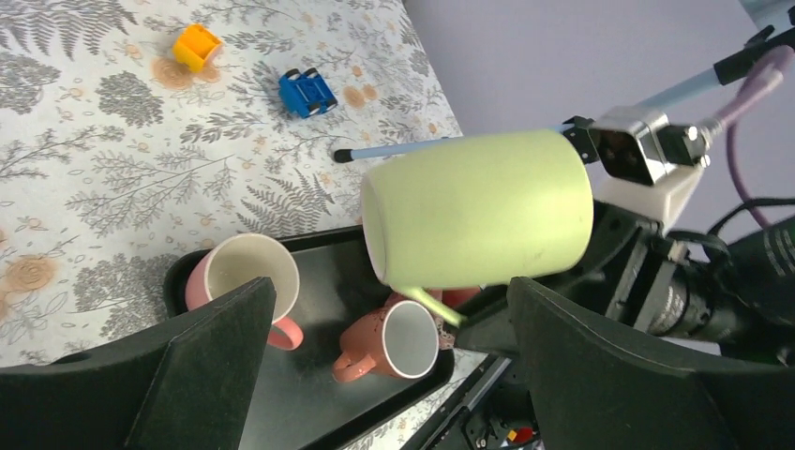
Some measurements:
In three-dimensional space, how far apart are the pale green ceramic mug at 478,210 and the small yellow block at 196,45?
[A] 29 cm
[B] 20 cm
[C] 14 cm
[D] 41 cm
=> [D] 41 cm
Judging by the image, how wide do you think the pale green ceramic mug at 478,210 is?
[A] 8 cm
[B] 13 cm
=> [A] 8 cm
What's the straight distance from the blue toy car at 307,92 over to the black rectangular plastic tray at 300,394?
[A] 136 cm
[B] 71 cm
[C] 38 cm
=> [C] 38 cm
how long is the pale green ceramic mug at 478,210 actually, not in the image
[A] 6 cm
[B] 11 cm
=> [B] 11 cm
